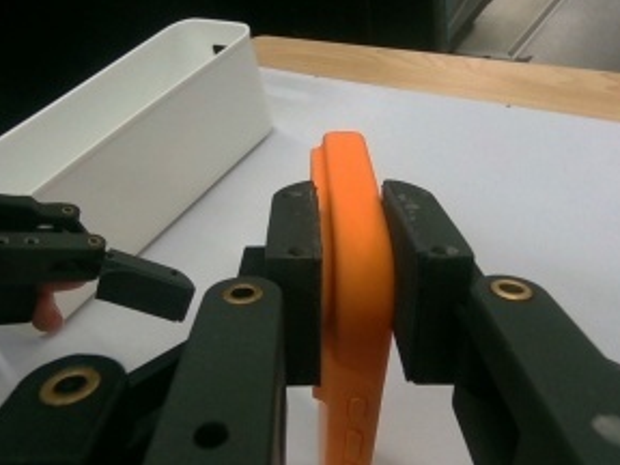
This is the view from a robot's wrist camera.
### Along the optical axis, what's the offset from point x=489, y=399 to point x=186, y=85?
The gap is 27.2 cm.

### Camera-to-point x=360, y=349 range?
Roughly 9.6 cm.

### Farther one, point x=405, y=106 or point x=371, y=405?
Point x=405, y=106, by depth.

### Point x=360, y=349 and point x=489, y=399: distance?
Somewhere around 2.9 cm.

